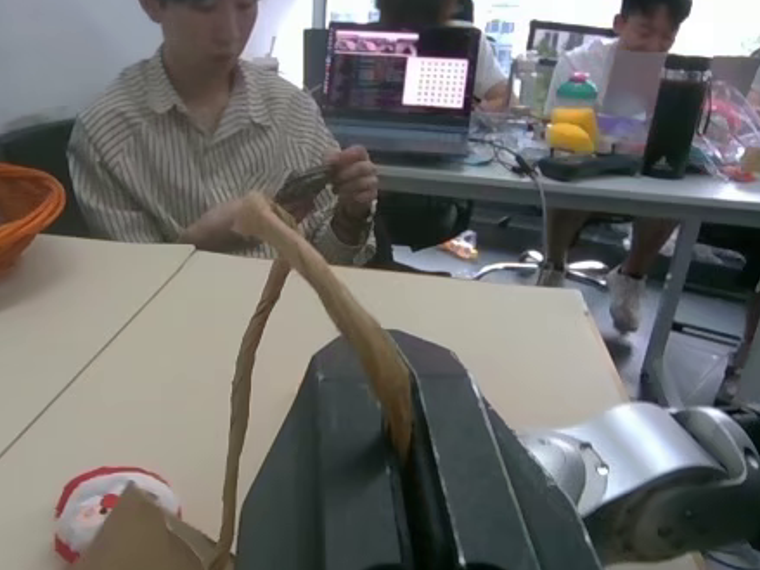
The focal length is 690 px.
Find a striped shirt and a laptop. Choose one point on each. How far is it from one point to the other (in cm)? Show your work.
Striped shirt: pixel (149, 170), depth ~ 98.3 cm
Laptop: pixel (399, 87), depth ~ 133.1 cm
Gap across the image ~ 46.9 cm
Depth gap = 133.1 - 98.3 = 34.8 cm
Total distance = sqrt(gap across the image**2 + depth gap**2) = sqrt(46.9**2 + 34.8**2) = 58.4 cm
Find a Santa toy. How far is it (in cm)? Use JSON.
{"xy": [92, 494], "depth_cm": 37.0}
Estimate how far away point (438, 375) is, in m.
0.075
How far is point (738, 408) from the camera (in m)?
0.312
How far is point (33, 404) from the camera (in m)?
0.505
